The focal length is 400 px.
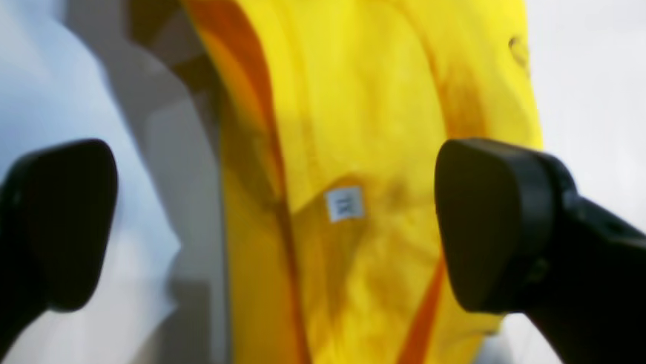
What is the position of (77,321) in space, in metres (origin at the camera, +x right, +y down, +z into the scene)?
(-0.077, 0.043, 0.118)

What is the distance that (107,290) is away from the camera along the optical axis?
123 millimetres

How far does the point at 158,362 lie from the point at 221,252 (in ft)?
0.142

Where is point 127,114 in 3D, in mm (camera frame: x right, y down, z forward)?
(-66, -23, 130)

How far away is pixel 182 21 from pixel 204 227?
0.246 feet

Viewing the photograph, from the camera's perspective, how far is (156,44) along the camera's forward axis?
137 mm

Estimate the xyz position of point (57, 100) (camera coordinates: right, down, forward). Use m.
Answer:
(-0.082, -0.025, 0.118)

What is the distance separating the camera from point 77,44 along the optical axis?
0.401 feet

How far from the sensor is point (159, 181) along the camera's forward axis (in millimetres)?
136

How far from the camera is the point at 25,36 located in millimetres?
114

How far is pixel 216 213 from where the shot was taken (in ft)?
0.483

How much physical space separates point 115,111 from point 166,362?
0.088m

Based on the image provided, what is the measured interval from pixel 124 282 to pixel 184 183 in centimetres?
3.9

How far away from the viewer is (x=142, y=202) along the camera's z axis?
13.2 centimetres

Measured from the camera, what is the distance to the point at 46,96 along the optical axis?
0.116m

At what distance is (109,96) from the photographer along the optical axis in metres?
0.127

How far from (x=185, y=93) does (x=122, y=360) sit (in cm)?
9.4

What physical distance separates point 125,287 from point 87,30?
0.085 m
